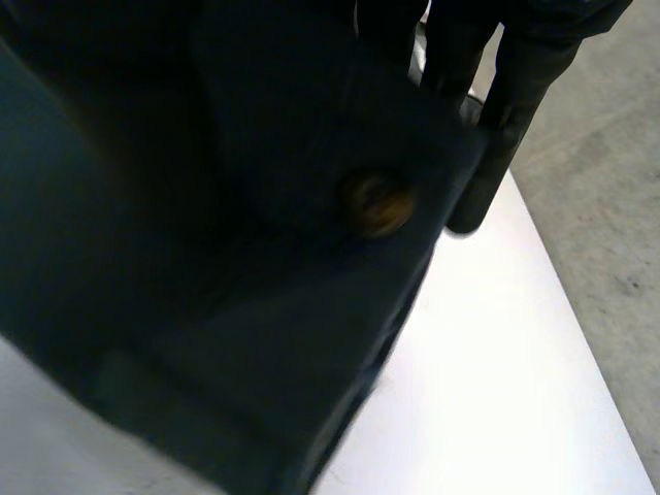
the depth at the spot at x=560, y=235 (millimetres)? Leave out the unit. Answer: 568
the depth at the spot at x=510, y=227 (millimetres)? Leave out the unit. Answer: 520
the depth at the spot at x=587, y=254 (millimetres)? Leave out the unit. Answer: 543
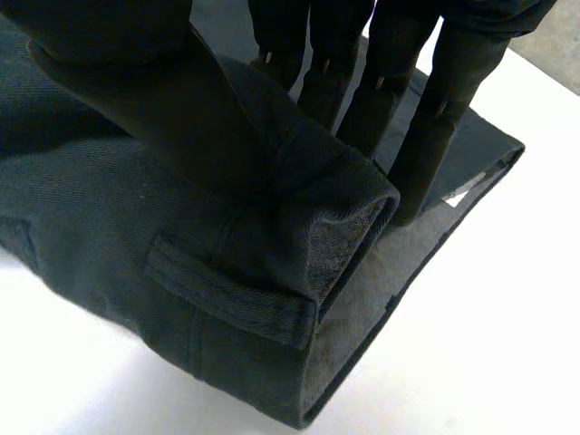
the depth at the spot at x=396, y=333 (millimetres)? Leave out the unit. Answer: 282
the depth at the spot at x=134, y=367 (millimetres)? Leave out the unit. Answer: 243
the depth at the spot at x=101, y=400 (millimetres)? Leave out the unit. Answer: 230
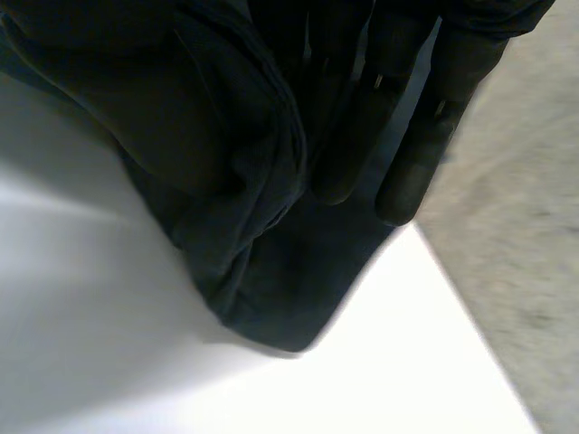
the depth at the spot at x=28, y=307 (millimetres)? Leave out the unit. Answer: 166
the depth at the spot at x=93, y=375 (millimetres)? Leave out the unit. Answer: 169
the depth at the spot at x=517, y=238 (millimetres)? Leave out the unit. Answer: 495
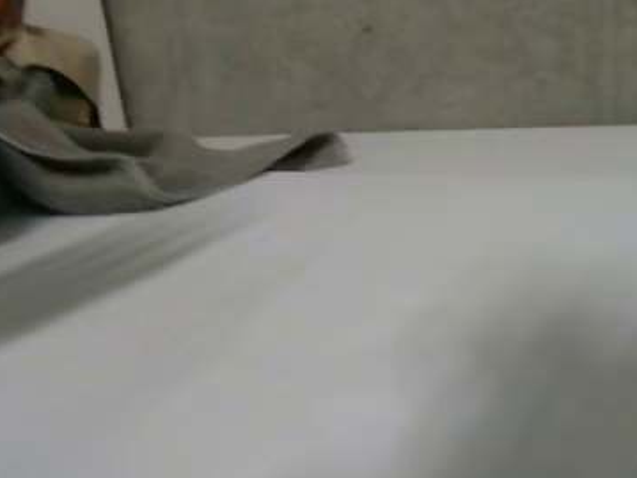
the depth at the spot at x=508, y=452 (millimetres)? Leave out the unit. Answer: 200
the depth at the spot at x=203, y=311 (millimetres)? Leave out the unit. Answer: 308
the depth at the spot at x=375, y=9 (millimetres)? Leave out the unit. Answer: 651
